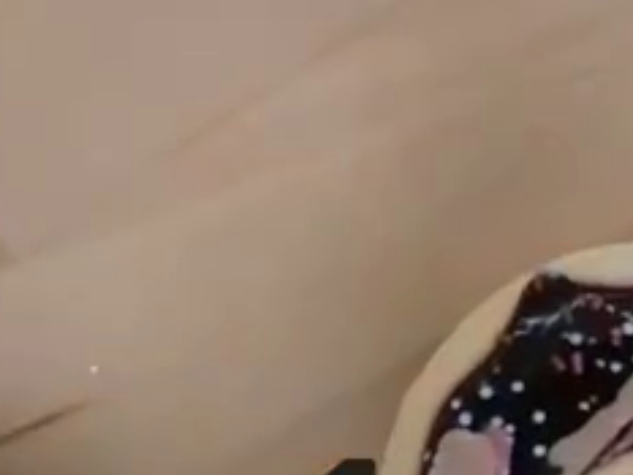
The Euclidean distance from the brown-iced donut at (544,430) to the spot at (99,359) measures 7.7 centimeters.
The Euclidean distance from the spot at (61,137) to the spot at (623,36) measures 8.5 centimeters.
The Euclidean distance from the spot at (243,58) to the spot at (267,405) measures 5.4 centimeters.
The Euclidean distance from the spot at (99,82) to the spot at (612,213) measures 7.9 centimeters.
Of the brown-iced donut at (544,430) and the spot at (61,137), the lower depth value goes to the brown-iced donut at (544,430).
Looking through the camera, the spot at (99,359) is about 14.5 centimeters away.
